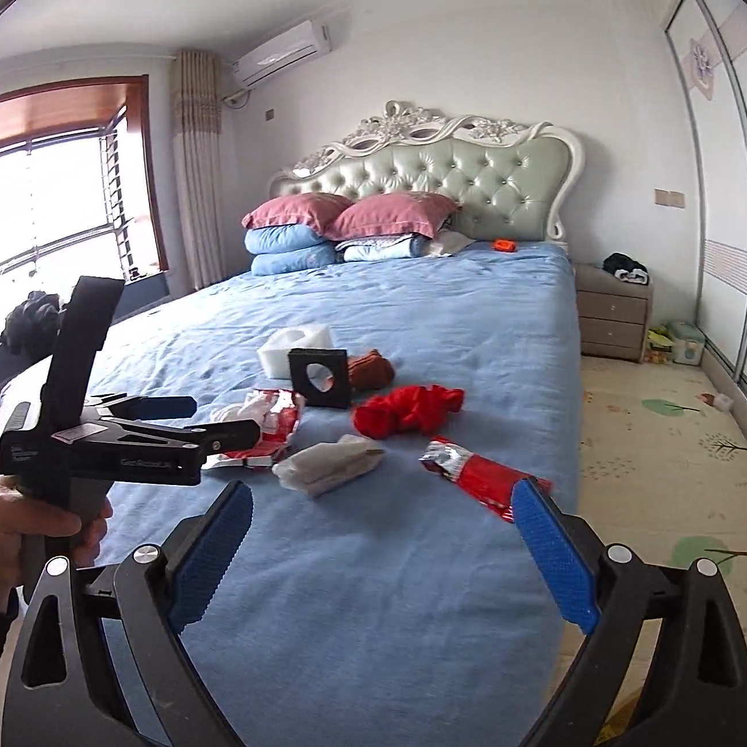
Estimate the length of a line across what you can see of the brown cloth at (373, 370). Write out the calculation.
Actual size ≈ 5.3 cm
Edges: (348, 379), (391, 364)
Size in pixels = sqrt((391 - 348)^2 + (379 - 364)^2) = 46 px
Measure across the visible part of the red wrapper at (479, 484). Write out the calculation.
Actual size ≈ 3.1 cm
Edges: (474, 498), (490, 459)
Size in pixels = sqrt((490 - 474)^2 + (498 - 459)^2) = 42 px
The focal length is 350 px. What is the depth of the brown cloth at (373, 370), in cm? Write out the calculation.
Depth = focal length * actual size / size in pixels = 350 * 5.3 / 46 = 40.3 cm
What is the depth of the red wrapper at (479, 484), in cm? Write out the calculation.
Depth = focal length * actual size / size in pixels = 350 * 3.1 / 42 = 25.8 cm
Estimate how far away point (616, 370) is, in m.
1.41
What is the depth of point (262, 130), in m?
2.13
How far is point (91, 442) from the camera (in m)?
0.12
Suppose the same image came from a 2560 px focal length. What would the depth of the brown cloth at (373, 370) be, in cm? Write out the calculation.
Depth = focal length * actual size / size in pixels = 2560 * 5.3 / 46 = 295.0 cm
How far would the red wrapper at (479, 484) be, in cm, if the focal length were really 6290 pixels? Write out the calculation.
Depth = focal length * actual size / size in pixels = 6290 * 3.1 / 42 = 464.3 cm
